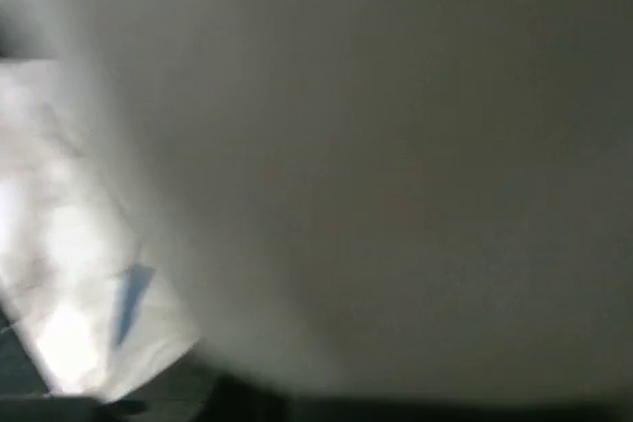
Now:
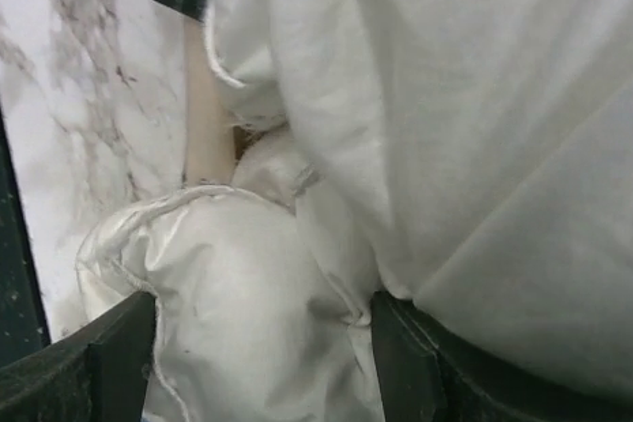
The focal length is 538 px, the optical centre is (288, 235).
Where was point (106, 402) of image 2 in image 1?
on the gripper
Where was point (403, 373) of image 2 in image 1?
on the gripper
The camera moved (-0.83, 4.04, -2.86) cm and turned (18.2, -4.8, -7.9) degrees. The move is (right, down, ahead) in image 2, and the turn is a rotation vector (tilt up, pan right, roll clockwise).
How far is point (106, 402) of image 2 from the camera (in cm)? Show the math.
In image 1: it moves with the camera, so can't triangulate
Depth by eye ≈ 10.4 cm
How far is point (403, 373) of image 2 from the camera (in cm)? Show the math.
In image 1: it moves with the camera, so can't triangulate
Depth by eye ≈ 11.2 cm
